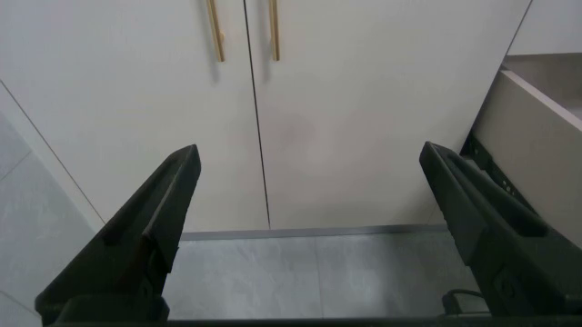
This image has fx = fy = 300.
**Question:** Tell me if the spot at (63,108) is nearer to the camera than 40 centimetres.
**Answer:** no

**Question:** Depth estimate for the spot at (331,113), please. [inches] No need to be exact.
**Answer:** 21 inches

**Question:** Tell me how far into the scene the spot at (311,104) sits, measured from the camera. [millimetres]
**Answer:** 517 millimetres

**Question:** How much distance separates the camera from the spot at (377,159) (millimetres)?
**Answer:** 614 millimetres

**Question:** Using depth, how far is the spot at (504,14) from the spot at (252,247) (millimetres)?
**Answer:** 752 millimetres

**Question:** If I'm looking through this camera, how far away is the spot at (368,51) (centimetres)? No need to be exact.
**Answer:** 46 centimetres

